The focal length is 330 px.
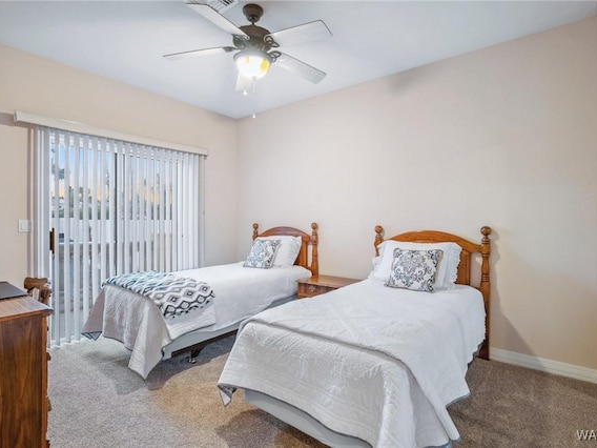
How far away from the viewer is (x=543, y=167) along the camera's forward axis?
8.55ft

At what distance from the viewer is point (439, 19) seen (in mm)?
2438

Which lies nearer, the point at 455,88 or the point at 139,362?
the point at 139,362

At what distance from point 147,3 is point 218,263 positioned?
10.3 ft

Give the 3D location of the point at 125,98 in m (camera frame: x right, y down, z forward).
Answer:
(-1.89, -1.37, 3.60)

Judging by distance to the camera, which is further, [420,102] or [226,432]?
[420,102]

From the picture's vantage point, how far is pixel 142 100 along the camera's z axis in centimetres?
375

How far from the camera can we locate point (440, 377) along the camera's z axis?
1585 millimetres

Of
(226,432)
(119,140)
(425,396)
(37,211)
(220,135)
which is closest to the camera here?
(425,396)

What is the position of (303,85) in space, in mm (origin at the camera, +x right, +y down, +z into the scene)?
(52, -1539, 3670)

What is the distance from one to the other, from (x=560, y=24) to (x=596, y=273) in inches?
75.2

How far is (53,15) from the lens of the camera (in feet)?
7.91

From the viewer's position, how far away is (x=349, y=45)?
2.80 metres

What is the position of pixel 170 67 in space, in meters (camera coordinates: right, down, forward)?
(-1.25, -1.52, 3.22)

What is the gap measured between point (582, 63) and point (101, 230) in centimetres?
446

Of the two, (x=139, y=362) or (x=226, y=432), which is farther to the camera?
(x=139, y=362)

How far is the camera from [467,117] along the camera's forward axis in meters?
2.96

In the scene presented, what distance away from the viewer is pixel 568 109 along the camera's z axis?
2525 millimetres

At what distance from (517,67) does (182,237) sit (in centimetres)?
388

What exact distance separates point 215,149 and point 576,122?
386 centimetres

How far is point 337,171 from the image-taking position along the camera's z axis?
3811mm

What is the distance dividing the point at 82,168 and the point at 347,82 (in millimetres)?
2865

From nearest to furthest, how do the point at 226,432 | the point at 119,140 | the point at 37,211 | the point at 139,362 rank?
the point at 226,432 → the point at 139,362 → the point at 37,211 → the point at 119,140
